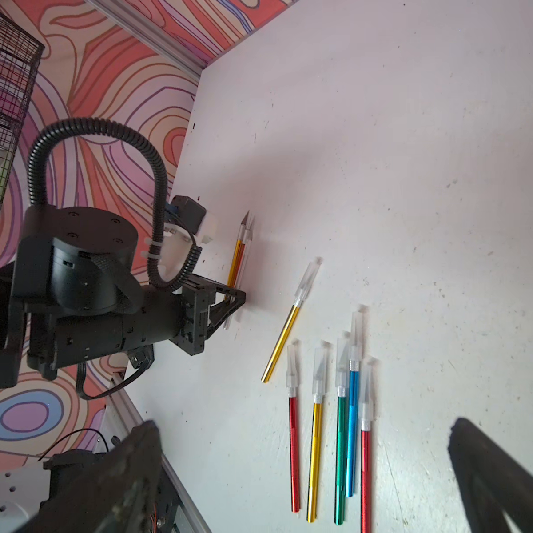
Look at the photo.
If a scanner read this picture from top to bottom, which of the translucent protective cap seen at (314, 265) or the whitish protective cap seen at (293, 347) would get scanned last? the whitish protective cap
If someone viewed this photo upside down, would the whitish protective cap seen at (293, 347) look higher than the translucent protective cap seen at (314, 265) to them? yes
